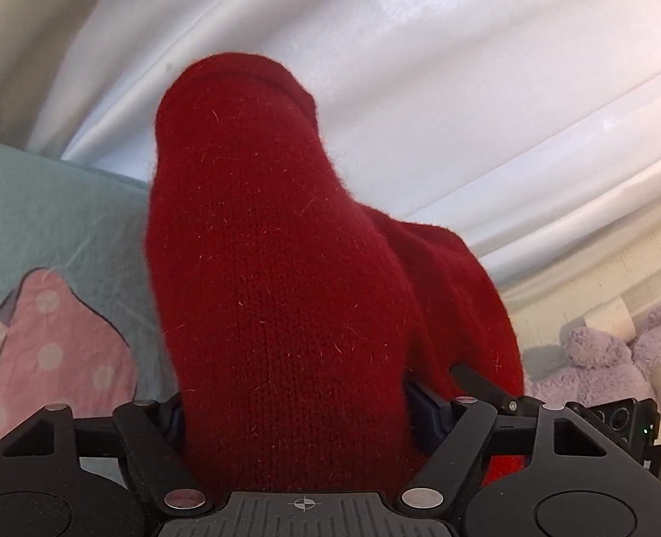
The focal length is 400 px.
Pixel x=120, y=80 and the white roll at pixel x=609, y=311: which one is nearer to the camera? Answer: Pixel x=120, y=80
distance camera pixel x=284, y=39
Use centimeters. Answer: Around 26cm
which is deeper pixel x=114, y=164 or pixel x=402, y=101 Answer: Pixel x=402, y=101
From the camera's point of view, is pixel x=495, y=87 more than 14cm away? True or false? Answer: True
closer one? pixel x=74, y=457 / pixel x=574, y=86 Answer: Pixel x=74, y=457
How far is pixel x=74, y=457 from the white roll at pixel x=609, y=311? Use centimeters. Answer: Around 72cm
